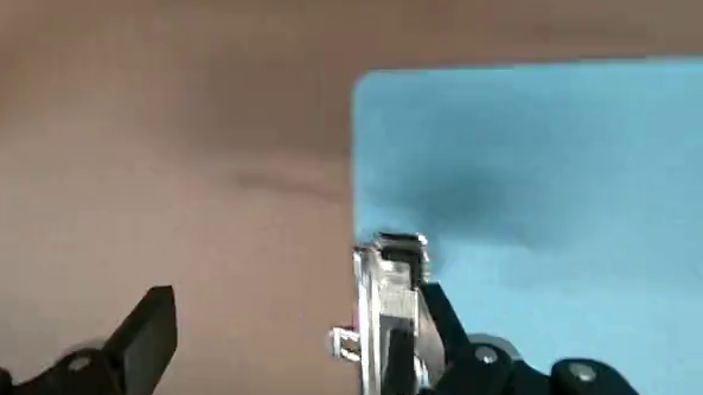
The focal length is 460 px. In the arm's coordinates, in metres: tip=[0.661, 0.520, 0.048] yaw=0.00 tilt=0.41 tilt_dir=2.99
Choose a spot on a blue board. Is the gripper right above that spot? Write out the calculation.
Blue board: pixel (549, 180)
Going straight down, the gripper lands at: (342, 255)
Error right in the image ≈ 0.077 m
Error up in the image ≈ 0.036 m
Image right, in the arm's axes = (cos(yaw), sin(yaw)) = (cos(0.00), sin(0.00)) = (1.000, 0.000)
Image up, in the arm's axes = (-sin(yaw), cos(yaw)) = (0.000, 1.000)
Move = error right * image right + error up * image up = 0.077 * (1.000, 0.000) + 0.036 * (0.000, 1.000) = (0.077, 0.036) m
Target = tip + move = (0.661, 0.520) + (0.077, 0.036) = (0.738, 0.556) m
Distance to move = sqrt(0.077^2 + 0.036^2) = 0.085 m
Lined up (within 0.02 m)? 0.085 >= 0.02, so no
